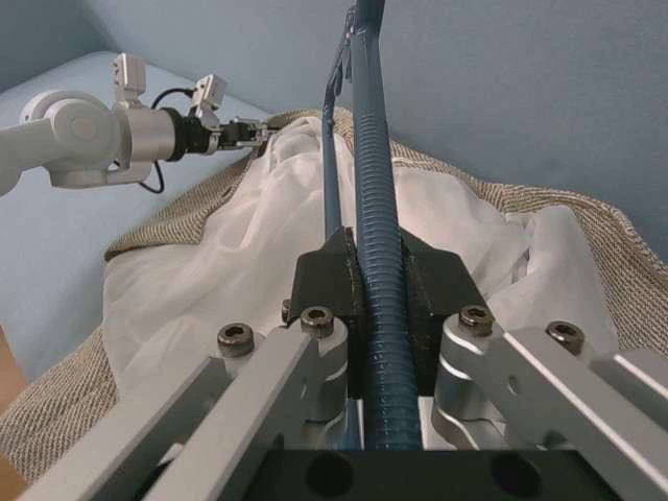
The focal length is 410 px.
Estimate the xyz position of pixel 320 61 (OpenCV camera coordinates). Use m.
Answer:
(-0.010, -0.229, 0.483)

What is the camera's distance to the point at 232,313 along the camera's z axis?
1.085ft

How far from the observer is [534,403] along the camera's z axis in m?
0.092

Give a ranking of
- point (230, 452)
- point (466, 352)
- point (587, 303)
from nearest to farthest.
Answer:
point (230, 452), point (466, 352), point (587, 303)

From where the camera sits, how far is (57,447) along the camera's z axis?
0.995ft

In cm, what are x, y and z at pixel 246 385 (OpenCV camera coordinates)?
(-1.8, 2.9, 8.9)

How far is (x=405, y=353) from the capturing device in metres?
0.136

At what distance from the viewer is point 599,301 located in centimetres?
27.4

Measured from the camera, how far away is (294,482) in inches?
2.90

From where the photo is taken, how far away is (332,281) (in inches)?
5.65

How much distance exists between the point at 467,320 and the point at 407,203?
22.5 cm

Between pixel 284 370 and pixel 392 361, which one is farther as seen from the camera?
pixel 392 361

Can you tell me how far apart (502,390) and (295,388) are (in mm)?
52

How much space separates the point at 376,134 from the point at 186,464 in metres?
0.170

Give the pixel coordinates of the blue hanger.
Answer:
(371, 209)

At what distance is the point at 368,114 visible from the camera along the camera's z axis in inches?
8.32

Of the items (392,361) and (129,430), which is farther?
(392,361)

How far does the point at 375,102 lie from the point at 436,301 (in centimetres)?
13.0
